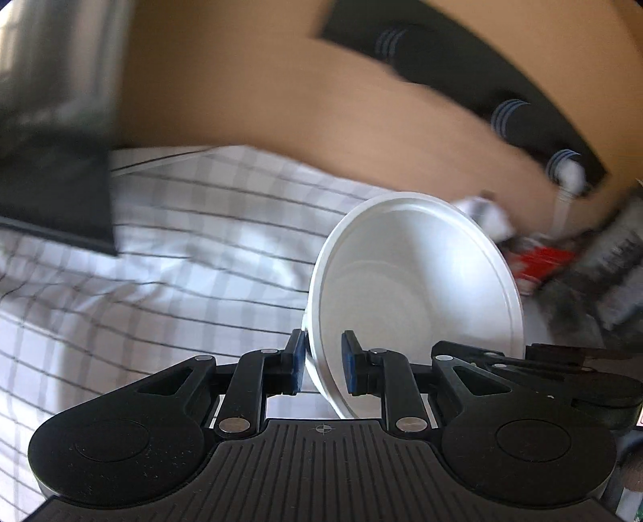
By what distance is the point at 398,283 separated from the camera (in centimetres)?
18.0

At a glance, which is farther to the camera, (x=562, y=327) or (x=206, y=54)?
(x=562, y=327)

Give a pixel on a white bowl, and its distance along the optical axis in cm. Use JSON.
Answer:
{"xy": [417, 296], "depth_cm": 18.4}

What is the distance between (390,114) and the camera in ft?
0.983

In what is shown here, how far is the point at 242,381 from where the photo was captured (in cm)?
8.0

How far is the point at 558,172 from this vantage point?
30.9cm

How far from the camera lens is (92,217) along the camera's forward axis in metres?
0.224

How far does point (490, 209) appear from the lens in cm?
29.6

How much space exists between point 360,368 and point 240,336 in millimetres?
291

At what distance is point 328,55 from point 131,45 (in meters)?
0.210

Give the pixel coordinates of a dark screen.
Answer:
[52,188]

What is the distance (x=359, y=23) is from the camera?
8.34 inches

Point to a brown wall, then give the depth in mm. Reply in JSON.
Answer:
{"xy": [281, 100], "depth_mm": 282}

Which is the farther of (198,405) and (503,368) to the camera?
(503,368)

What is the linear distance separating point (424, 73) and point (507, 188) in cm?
23.4

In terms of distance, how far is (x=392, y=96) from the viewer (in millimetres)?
282

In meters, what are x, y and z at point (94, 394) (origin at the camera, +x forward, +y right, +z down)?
(0.227, -0.241, 0.136)

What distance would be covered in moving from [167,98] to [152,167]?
0.271 ft

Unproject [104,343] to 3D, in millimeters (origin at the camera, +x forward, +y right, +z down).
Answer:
(260, -241, 86)

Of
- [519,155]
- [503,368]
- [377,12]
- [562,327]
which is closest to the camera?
[503,368]
